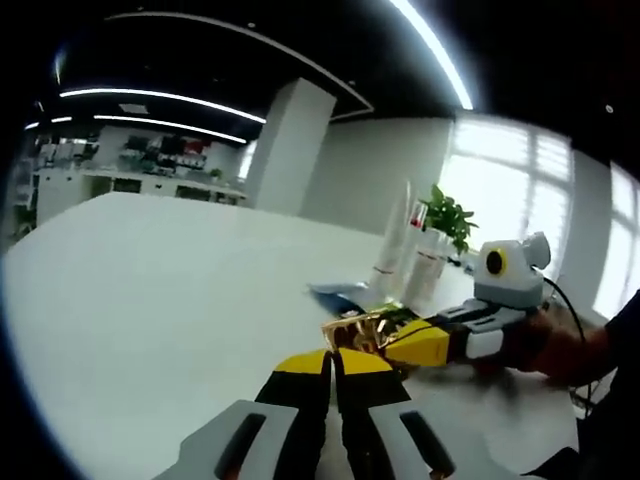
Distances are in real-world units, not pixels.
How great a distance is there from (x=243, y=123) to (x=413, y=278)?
5.491m

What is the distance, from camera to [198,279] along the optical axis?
0.638 feet

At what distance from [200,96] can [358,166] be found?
3.443 meters

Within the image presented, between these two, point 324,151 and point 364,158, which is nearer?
point 364,158

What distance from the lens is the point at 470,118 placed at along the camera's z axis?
1.874 metres

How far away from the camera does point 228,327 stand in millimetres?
145

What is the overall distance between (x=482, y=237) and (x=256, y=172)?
112.50 inches

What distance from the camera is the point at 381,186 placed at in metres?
2.838

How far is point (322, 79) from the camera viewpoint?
226.9 centimetres

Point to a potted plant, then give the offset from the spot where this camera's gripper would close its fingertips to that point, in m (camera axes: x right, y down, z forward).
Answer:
(447,216), offset (0.566, -0.222, 0.773)

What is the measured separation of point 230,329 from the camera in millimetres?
143

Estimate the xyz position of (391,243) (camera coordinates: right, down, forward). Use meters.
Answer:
(0.095, -0.013, 0.318)

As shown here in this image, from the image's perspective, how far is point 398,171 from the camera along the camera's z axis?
2651mm

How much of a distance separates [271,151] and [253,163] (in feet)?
1.576

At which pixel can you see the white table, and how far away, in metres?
(150, 290), 0.139 metres

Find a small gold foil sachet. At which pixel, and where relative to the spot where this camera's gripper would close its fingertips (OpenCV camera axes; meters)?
[362,327], offset (0.026, 0.004, 0.023)

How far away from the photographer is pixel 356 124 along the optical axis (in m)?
3.251

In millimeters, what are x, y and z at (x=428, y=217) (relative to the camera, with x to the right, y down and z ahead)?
(444, -156, 875)

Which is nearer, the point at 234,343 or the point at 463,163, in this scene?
the point at 234,343

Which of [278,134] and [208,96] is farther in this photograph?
[208,96]
